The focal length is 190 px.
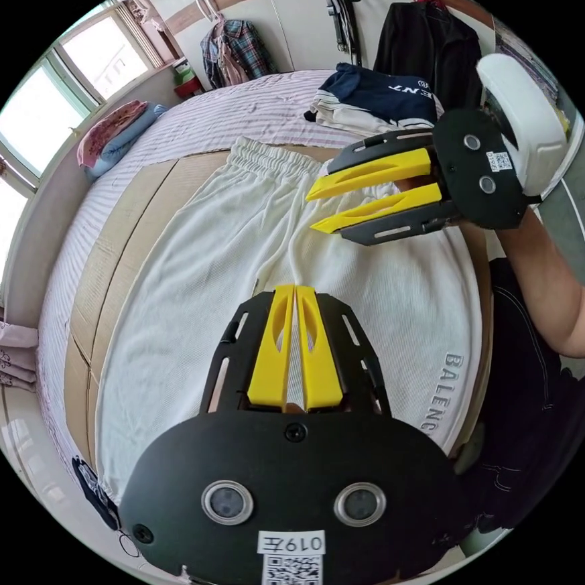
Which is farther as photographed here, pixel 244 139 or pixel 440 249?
pixel 244 139

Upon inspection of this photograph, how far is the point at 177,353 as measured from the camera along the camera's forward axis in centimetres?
31.7

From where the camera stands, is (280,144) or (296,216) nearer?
(296,216)

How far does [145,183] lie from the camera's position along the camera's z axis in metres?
0.56

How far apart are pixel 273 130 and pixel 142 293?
2.080 feet

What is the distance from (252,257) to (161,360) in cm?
28.6

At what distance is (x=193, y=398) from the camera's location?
0.932ft

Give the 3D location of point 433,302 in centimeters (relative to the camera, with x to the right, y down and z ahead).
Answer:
(21.5, 1.6, 24.1)

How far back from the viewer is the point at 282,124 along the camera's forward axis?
0.49 m

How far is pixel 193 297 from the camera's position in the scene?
34.1cm

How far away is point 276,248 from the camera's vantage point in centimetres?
30.3

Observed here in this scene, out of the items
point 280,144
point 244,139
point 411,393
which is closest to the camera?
point 411,393

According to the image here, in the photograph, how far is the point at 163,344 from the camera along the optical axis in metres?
0.33

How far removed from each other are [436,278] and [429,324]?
0.241ft

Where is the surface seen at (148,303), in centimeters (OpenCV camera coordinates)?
(-34.0, 2.7, 36.8)

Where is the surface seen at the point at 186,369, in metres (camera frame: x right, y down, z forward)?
(-0.198, 0.145, 0.305)

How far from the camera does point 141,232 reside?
1.511 ft

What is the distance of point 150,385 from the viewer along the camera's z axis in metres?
0.31

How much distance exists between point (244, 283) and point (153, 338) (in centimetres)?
25.1

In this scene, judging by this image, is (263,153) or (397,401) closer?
(397,401)

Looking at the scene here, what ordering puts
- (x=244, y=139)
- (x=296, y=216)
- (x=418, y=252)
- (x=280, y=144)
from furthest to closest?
(x=280, y=144) > (x=244, y=139) > (x=296, y=216) > (x=418, y=252)

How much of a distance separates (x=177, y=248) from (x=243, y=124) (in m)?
0.57

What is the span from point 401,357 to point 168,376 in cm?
41.9
